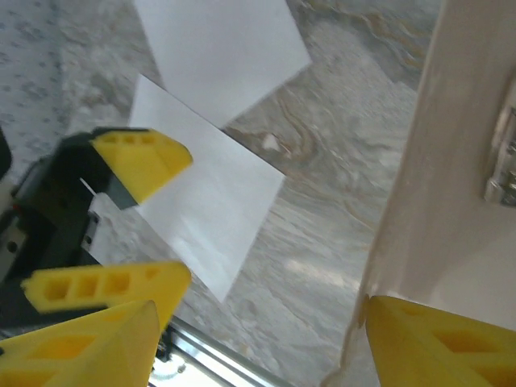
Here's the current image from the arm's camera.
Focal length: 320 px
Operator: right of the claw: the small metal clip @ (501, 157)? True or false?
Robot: True.
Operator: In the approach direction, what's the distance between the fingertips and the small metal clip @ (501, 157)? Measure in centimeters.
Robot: About 15.3 cm, forward only.
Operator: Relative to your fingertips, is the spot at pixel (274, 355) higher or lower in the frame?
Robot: In the frame, the spot at pixel (274, 355) appears lower than the fingertips.
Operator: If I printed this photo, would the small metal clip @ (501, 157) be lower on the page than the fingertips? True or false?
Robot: False.
